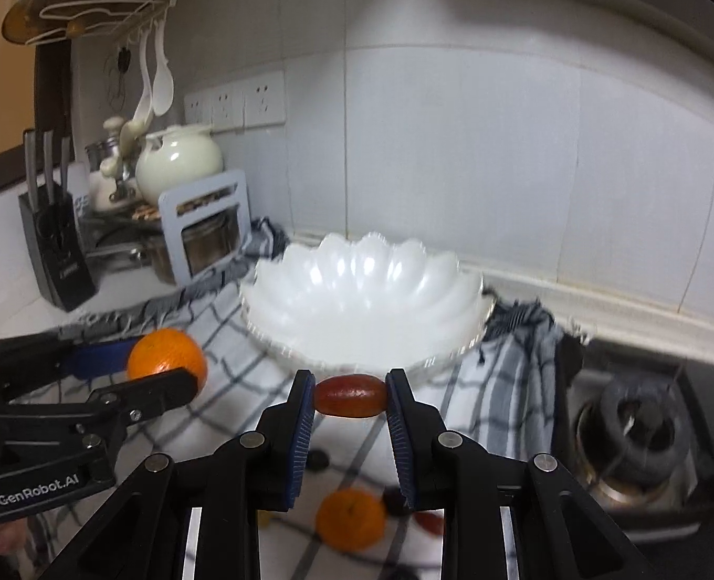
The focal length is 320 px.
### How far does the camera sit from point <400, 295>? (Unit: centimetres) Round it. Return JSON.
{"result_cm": 44}

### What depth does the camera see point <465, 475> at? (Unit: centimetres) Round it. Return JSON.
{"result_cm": 6}

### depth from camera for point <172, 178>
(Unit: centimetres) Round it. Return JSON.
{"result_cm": 42}

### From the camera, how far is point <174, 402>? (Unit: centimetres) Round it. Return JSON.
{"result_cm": 12}

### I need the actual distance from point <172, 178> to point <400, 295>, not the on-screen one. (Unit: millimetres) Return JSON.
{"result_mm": 392}

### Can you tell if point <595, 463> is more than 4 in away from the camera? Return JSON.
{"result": true}

